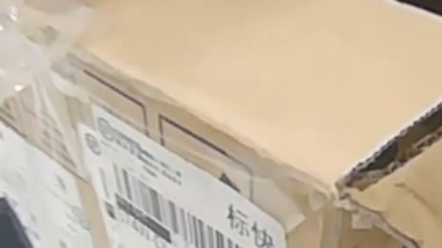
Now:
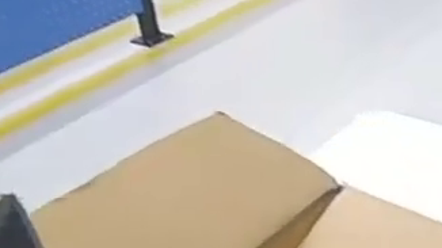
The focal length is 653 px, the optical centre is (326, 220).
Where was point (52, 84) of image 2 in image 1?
out of view
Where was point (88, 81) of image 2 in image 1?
out of view
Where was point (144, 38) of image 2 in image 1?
out of view
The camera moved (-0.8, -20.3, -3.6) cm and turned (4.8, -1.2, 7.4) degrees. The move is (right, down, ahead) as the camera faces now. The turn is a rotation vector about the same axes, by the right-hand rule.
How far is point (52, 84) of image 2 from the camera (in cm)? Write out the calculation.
Match in image 1: out of view, so can't triangulate
Estimated depth ~ 235.7 cm
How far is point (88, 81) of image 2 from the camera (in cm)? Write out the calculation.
Match in image 1: out of view, so can't triangulate
Estimated depth ~ 238.2 cm
